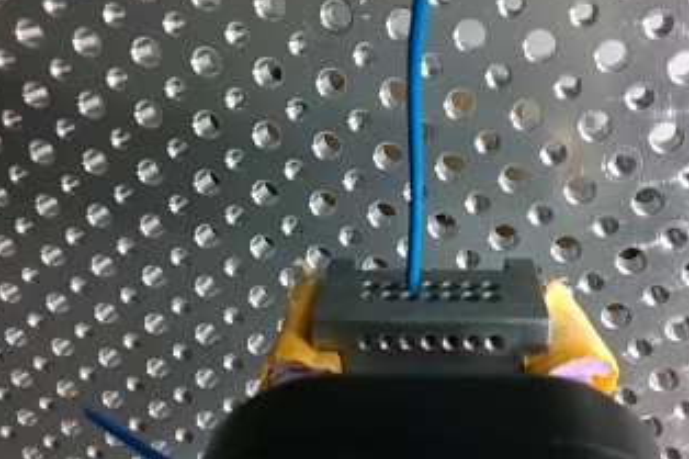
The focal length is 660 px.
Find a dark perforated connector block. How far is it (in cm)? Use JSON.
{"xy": [464, 326], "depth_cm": 11.6}
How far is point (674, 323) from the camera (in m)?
0.215
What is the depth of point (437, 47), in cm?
19.3
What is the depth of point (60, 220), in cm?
23.7
